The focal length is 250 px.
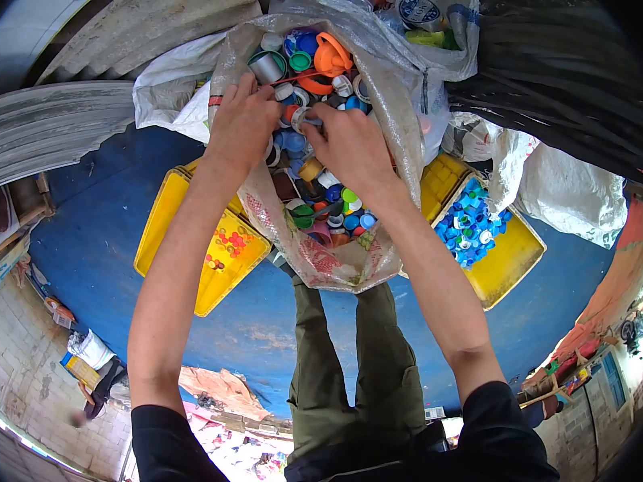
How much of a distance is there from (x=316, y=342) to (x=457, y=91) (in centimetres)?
79.8

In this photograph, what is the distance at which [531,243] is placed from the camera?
0.826m

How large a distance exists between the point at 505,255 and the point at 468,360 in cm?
100.4

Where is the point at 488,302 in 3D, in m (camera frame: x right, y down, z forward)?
(0.799, 0.290, 0.951)

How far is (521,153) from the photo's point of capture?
0.371m

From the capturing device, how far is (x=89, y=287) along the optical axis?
62.47 inches

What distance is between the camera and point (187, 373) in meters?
2.288

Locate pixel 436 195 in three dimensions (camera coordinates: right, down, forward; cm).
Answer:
(37.7, -14.9, 73.8)

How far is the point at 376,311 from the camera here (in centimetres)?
59.7

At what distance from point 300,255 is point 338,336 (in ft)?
4.742

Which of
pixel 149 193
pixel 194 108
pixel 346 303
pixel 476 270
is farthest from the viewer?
pixel 346 303

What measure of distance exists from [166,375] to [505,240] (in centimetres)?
134.4

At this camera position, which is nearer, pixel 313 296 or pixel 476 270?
pixel 313 296

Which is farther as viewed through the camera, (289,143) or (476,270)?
(476,270)

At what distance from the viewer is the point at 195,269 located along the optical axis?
23.3 centimetres

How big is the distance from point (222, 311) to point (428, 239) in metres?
1.554

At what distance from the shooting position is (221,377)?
87.18 inches

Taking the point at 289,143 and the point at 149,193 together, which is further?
the point at 149,193

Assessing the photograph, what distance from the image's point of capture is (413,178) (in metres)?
0.311

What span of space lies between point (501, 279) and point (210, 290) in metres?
1.440

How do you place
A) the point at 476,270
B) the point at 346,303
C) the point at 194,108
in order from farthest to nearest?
the point at 346,303, the point at 476,270, the point at 194,108

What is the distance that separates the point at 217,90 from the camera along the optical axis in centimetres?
25.4

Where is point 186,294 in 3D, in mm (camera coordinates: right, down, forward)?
(-140, 56, 227)
